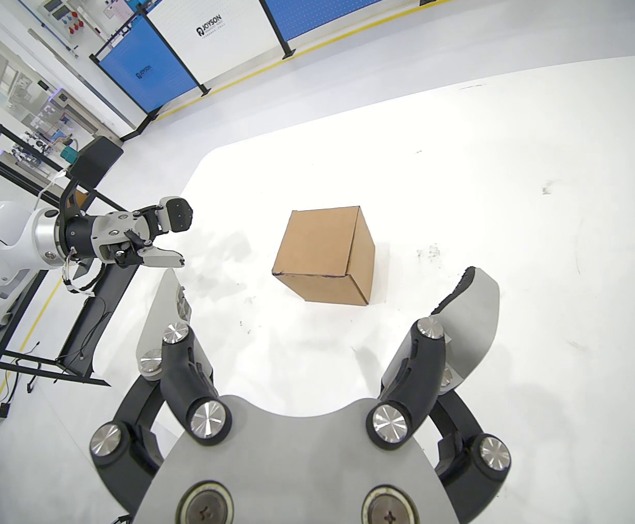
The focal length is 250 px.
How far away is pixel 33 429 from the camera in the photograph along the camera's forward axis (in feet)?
4.443

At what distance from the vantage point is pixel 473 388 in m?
0.215

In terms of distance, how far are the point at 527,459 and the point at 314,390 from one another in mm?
187

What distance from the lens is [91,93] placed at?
270.9 centimetres

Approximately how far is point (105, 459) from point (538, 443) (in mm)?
267

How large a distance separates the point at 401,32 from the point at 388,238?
7.902 ft

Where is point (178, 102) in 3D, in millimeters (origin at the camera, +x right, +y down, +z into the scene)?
(-1956, -2187, 3189)

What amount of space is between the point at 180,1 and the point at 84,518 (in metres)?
3.931

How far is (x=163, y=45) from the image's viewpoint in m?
2.481

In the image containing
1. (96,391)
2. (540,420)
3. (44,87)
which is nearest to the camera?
(540,420)

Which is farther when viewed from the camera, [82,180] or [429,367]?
[82,180]

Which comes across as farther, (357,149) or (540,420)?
(357,149)

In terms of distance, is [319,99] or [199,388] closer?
[199,388]

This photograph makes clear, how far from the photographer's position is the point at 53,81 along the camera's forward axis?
2526 mm

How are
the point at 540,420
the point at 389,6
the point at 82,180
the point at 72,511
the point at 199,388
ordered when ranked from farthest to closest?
the point at 389,6 → the point at 72,511 → the point at 82,180 → the point at 540,420 → the point at 199,388

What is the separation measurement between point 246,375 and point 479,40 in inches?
85.59

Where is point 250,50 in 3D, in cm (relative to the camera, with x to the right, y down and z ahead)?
(-76.0, -229.0, 252.0)

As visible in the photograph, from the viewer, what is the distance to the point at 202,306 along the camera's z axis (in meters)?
0.394

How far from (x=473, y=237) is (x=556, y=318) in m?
0.104

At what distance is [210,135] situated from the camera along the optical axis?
2.262 metres

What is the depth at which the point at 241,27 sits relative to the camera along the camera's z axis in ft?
7.636

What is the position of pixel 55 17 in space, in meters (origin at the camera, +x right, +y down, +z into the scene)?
(-2.982, -2.821, 2.236)

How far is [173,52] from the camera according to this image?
2542 mm
